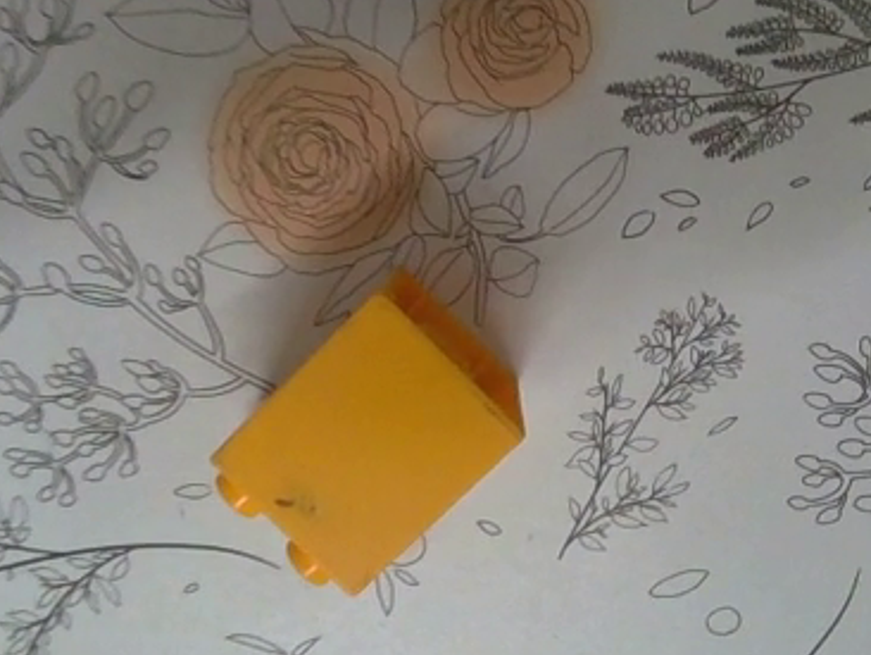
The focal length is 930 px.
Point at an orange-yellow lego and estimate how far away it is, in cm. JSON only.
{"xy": [400, 415], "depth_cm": 14.1}
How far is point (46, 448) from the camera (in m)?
0.179
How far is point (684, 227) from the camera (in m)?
0.167
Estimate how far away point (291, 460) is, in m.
0.143
